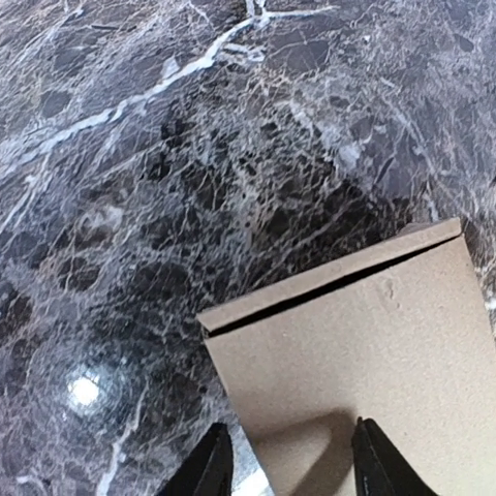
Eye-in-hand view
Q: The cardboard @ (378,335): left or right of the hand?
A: right
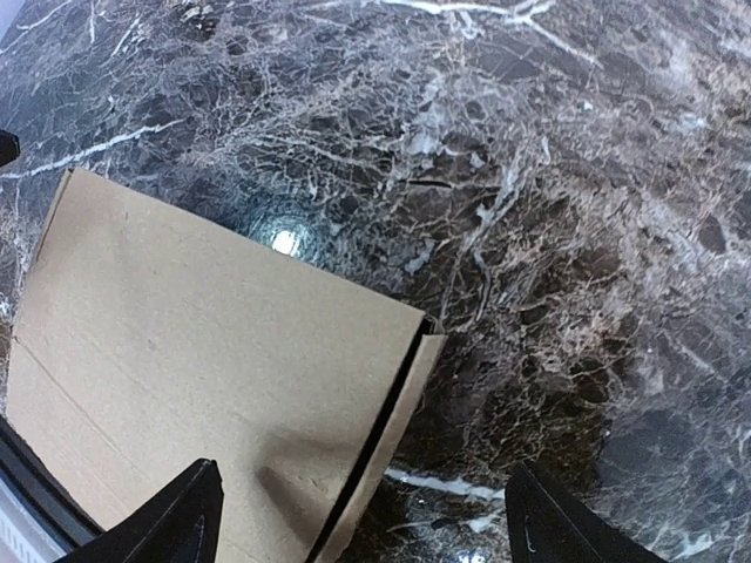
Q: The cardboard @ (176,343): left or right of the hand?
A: left
